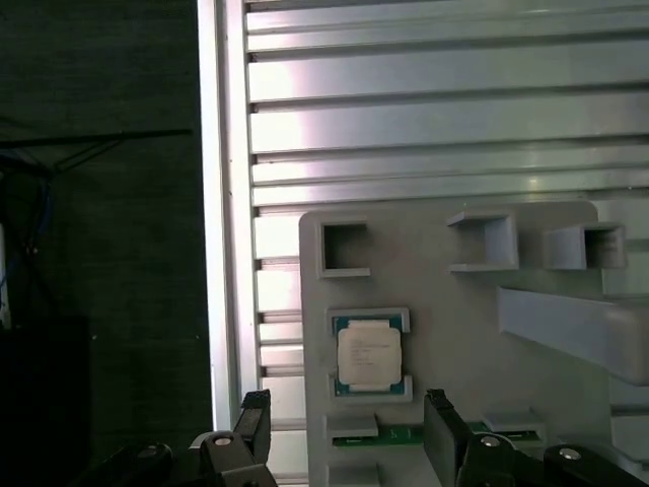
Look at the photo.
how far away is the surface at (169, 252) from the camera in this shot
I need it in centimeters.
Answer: 114.6 centimeters.
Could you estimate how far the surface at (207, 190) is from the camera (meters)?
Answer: 0.305 meters.
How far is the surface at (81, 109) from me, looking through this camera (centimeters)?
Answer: 118.9 centimeters.
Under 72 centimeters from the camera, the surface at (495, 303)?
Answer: Yes.
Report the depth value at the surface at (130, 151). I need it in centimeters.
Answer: 117.0 centimeters.
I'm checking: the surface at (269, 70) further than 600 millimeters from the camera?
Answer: No.
